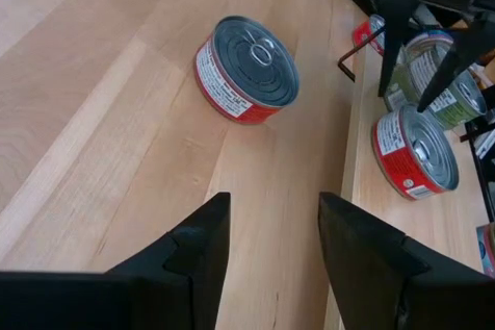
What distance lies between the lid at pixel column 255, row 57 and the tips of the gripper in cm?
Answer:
~18.5 cm
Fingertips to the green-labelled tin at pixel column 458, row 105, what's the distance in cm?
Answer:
~28.2 cm
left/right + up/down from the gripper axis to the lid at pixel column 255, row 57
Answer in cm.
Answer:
left 0.4 cm / up 3.0 cm
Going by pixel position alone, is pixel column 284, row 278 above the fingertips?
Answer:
no
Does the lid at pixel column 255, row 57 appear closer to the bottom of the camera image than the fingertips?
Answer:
no
